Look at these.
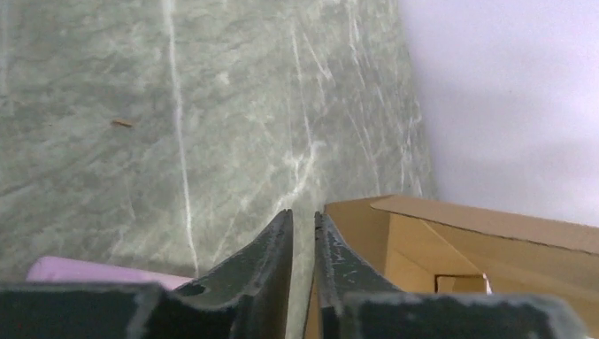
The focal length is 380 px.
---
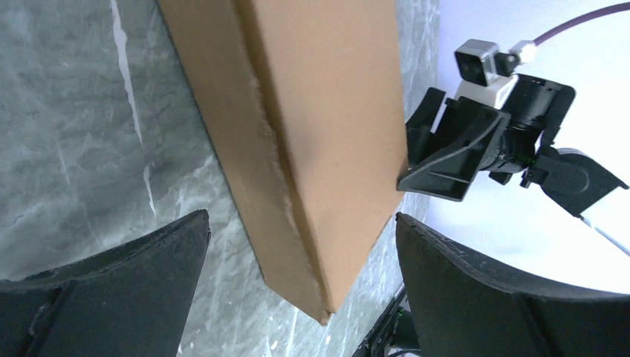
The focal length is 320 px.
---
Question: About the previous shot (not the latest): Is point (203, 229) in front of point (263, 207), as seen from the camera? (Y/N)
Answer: Y

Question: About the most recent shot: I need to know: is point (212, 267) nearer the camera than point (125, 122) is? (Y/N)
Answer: N

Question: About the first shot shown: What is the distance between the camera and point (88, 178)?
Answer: That's 0.175 meters.

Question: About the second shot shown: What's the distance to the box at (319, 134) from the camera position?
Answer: 0.191 meters.

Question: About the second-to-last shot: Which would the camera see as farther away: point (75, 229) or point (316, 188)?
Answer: Point (316, 188), I'd say.

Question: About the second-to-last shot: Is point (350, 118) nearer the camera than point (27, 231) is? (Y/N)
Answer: N

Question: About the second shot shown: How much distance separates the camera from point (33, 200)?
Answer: About 0.134 meters from the camera.

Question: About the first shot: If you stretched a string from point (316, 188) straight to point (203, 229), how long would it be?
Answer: Straight line: 0.111 meters.

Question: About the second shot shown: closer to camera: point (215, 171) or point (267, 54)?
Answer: Point (267, 54) is closest.

